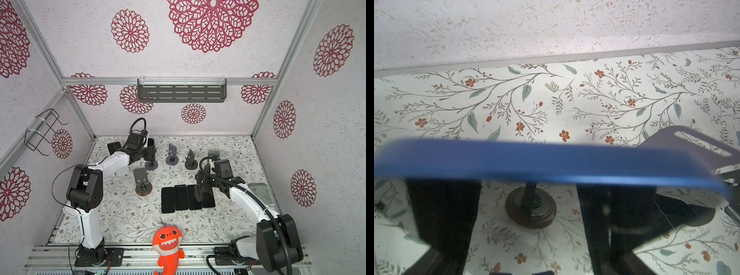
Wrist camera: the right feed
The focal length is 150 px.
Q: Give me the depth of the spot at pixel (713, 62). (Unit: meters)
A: 0.370 meters
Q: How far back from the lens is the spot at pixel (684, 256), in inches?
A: 8.5 inches
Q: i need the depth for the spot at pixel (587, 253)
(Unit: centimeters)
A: 18.8 centimeters
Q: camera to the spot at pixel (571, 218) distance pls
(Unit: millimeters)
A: 195 millimeters
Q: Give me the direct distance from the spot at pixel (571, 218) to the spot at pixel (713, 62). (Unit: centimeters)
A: 41.7 centimeters
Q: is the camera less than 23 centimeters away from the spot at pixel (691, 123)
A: no
